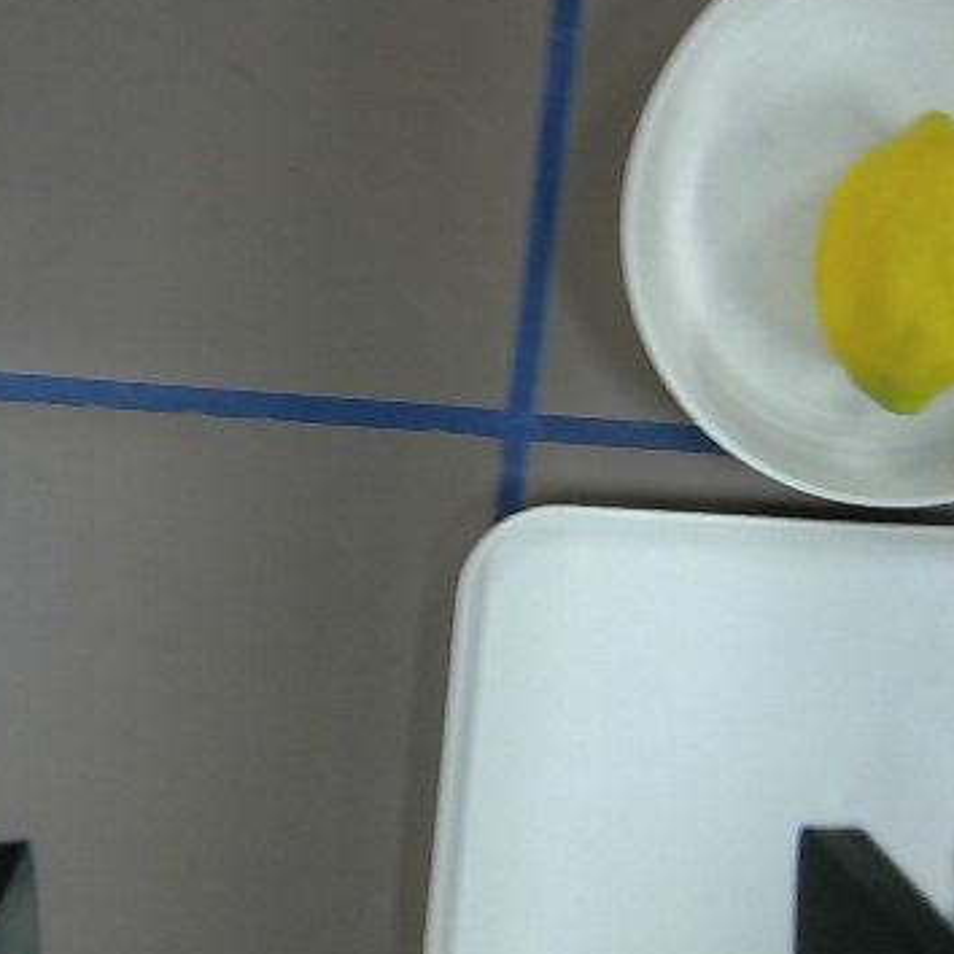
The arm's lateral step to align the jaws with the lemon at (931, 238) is 6.7 inches to the right.
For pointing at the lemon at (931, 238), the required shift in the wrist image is up.
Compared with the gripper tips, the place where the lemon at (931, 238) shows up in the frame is higher.
